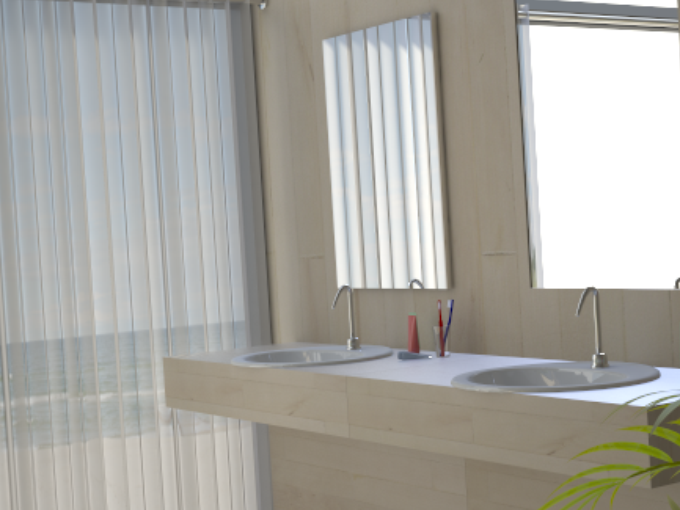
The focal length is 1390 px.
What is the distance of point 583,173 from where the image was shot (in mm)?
3819

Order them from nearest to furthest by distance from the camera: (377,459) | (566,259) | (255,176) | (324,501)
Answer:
(566,259) → (377,459) → (324,501) → (255,176)

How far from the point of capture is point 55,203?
4.88 meters

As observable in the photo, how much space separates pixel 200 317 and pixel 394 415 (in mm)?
1541

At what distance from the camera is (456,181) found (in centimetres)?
432

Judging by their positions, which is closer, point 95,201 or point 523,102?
point 523,102

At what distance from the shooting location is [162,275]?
16.5 ft

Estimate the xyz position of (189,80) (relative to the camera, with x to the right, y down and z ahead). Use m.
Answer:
(-0.54, -0.63, 5.09)

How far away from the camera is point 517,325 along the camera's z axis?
13.5 feet

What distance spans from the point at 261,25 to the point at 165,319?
117 centimetres

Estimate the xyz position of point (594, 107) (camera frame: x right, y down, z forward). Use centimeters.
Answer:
(70, -41, 376)

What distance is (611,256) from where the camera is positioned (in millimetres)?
3741

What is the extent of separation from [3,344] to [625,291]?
217 centimetres

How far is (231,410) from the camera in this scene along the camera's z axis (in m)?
4.54

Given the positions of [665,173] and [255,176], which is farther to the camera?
[255,176]

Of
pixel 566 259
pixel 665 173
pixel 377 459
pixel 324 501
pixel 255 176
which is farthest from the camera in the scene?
pixel 255 176

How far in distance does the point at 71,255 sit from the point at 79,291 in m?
0.14

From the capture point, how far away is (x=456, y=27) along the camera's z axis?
4268 mm

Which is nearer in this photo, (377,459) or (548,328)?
(548,328)

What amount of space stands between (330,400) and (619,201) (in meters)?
1.01

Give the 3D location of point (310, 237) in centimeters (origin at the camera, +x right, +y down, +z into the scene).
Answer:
(-10, -6, 510)

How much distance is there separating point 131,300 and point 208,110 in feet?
2.51

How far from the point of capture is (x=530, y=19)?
3975mm
